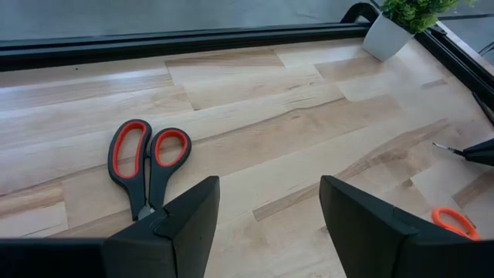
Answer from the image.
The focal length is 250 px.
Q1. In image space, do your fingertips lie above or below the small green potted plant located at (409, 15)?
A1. Below

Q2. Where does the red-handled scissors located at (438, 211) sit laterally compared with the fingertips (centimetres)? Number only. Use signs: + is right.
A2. +22.7

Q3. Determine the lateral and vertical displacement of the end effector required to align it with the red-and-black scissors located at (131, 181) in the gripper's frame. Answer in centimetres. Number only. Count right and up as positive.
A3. (-11.5, -5.4)

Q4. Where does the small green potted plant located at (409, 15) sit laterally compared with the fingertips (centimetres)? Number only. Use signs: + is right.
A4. +24.7

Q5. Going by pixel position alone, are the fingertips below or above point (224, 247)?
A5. Above

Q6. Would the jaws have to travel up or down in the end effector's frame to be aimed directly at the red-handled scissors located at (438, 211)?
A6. down

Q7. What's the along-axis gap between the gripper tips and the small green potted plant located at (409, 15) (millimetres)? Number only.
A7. 347

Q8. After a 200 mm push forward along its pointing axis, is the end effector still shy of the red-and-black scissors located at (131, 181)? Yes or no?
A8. No

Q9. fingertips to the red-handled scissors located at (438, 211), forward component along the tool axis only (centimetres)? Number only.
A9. 16.6

